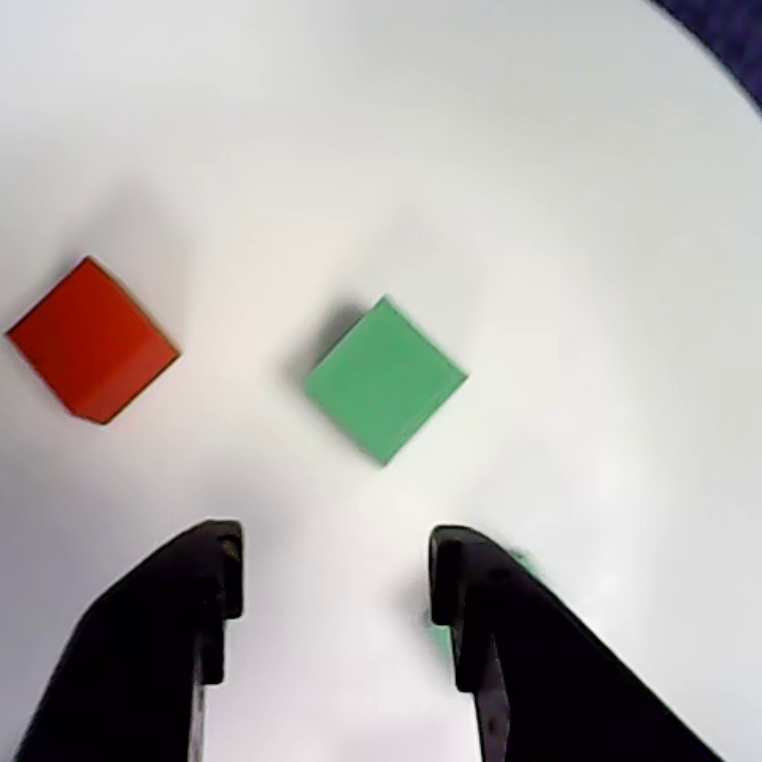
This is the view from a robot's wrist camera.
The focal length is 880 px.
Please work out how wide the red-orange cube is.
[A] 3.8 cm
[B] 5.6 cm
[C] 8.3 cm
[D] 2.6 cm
D
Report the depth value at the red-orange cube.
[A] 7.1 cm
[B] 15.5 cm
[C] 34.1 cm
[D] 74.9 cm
B
